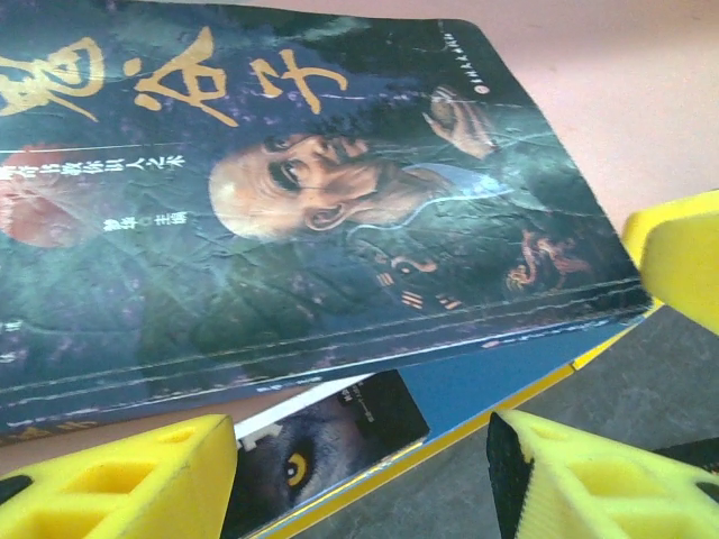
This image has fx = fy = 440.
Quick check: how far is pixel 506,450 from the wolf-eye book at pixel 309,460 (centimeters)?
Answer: About 25.7 cm.
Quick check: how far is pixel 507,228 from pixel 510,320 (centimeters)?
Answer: About 3.0 cm.
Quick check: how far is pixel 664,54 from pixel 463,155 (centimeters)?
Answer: About 16.2 cm.
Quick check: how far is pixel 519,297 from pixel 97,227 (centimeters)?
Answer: About 11.5 cm.
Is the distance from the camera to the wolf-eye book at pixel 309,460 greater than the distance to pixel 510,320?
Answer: Yep.
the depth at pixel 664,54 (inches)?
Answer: About 8.8 in.
